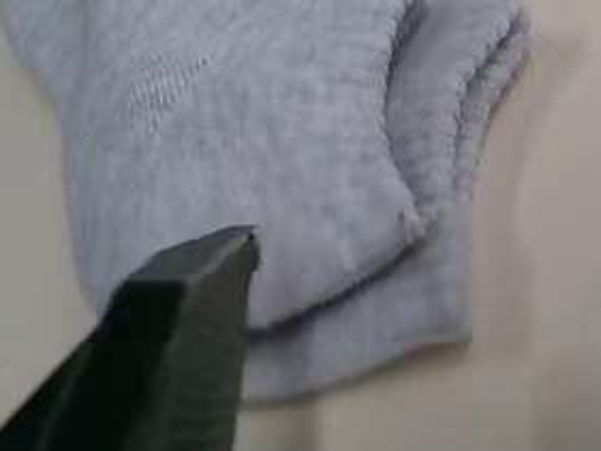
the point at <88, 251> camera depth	6.2 inches
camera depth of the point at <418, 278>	5.0 inches
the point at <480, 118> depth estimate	5.6 inches
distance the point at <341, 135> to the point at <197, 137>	1.0 inches
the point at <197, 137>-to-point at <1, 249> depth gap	2.1 inches
